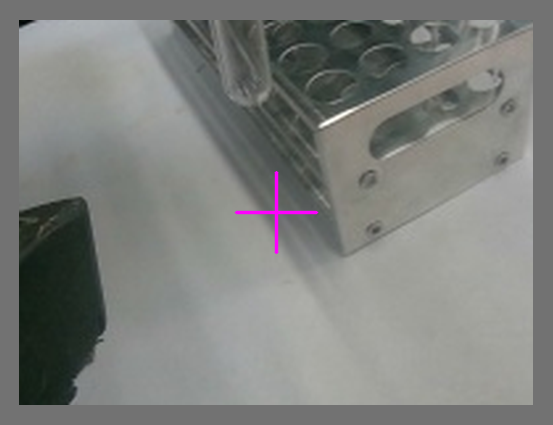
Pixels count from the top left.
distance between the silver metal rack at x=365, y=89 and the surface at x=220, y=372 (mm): 123
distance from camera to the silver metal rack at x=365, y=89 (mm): 205
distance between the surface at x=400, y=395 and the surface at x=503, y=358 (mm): 41
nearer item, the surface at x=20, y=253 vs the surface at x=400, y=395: surface at x=20, y=253
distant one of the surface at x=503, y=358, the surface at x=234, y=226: surface at x=234, y=226
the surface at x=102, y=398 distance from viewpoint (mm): 236
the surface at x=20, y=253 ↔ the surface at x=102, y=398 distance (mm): 185
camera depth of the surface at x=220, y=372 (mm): 230
